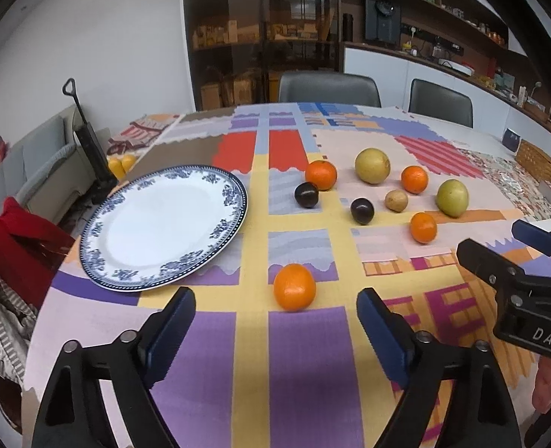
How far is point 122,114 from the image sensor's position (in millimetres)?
1368

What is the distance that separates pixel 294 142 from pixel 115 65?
1.73m

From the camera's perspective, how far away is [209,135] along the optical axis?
1.499 ft

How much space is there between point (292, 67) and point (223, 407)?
154.2cm

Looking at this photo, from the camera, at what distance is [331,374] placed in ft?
0.43

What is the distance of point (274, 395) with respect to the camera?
122mm

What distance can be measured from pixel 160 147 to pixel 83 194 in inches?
71.10

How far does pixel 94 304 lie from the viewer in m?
0.17

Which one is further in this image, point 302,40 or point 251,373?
point 302,40

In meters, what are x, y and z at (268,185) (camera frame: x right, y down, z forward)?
(-0.009, -0.051, 0.298)

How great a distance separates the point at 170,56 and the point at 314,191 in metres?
1.62

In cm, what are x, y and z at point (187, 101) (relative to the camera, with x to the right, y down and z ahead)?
(-62.7, -87.8, 139.8)

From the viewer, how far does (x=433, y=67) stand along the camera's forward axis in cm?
87.9

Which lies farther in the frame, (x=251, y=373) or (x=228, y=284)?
(x=228, y=284)

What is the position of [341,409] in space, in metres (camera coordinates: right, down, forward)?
(0.044, 0.122, 0.110)

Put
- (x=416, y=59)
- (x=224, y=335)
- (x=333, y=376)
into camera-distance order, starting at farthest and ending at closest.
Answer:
(x=416, y=59)
(x=224, y=335)
(x=333, y=376)

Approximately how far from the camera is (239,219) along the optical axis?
8.98 inches

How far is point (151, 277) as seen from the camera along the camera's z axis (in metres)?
0.18

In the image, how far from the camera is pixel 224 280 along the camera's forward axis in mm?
193

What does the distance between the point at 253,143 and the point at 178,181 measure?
16.7 cm

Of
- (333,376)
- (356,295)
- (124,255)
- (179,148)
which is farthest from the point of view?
(179,148)

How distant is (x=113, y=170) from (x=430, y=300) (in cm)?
141.2

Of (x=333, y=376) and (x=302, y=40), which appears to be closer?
(x=333, y=376)
